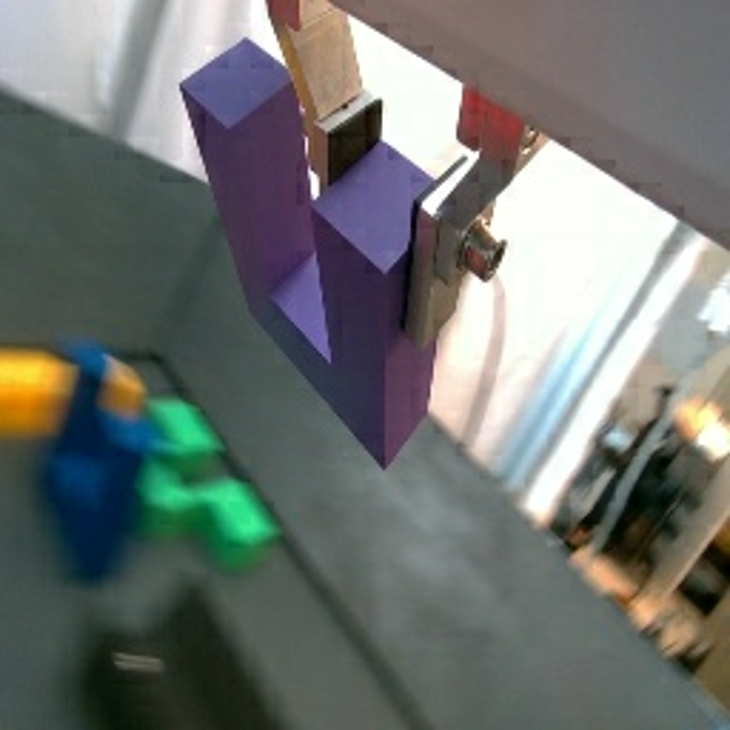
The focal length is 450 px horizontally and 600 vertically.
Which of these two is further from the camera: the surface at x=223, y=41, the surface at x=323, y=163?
surface at x=223, y=41
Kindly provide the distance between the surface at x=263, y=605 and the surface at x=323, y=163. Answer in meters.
0.363
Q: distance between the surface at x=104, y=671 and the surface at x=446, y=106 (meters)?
0.628
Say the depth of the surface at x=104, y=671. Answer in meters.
0.269
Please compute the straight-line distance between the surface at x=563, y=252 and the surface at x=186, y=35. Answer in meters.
0.805
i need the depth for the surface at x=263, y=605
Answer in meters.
0.414
